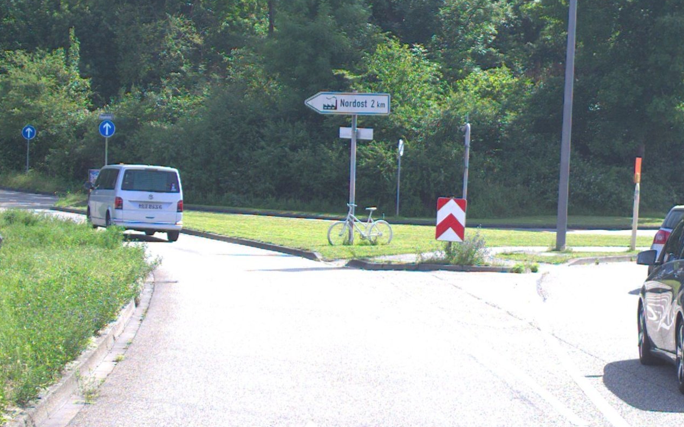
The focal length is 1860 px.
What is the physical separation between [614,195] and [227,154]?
16072 millimetres

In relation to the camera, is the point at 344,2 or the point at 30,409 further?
the point at 344,2

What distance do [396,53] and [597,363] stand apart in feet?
190

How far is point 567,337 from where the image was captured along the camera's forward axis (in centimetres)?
2045

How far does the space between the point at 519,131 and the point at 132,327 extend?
57.2 metres

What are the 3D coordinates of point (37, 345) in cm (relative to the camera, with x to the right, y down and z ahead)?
(-224, 96, 1372)

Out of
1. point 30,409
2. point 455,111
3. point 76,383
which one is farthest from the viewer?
point 455,111

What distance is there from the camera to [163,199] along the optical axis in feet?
155

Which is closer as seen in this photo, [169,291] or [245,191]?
[169,291]

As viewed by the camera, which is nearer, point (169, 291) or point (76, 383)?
point (76, 383)

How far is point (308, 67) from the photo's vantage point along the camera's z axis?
79679 millimetres

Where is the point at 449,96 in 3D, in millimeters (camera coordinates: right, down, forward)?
(4484, -4865, 77394)

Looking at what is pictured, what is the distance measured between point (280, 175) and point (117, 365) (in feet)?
195

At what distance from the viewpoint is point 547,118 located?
3034 inches

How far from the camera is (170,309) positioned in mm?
23349

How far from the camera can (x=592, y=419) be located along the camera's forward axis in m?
13.2

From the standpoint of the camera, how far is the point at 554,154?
3043 inches

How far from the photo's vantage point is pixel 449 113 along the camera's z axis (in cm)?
7626

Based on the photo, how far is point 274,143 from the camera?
77.3 metres

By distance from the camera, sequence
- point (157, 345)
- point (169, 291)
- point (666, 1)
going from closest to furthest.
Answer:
point (157, 345) < point (169, 291) < point (666, 1)

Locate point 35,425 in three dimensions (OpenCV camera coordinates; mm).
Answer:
(-1861, 1280, 11323)

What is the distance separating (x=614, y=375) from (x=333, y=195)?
193 feet

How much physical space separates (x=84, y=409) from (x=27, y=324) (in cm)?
139
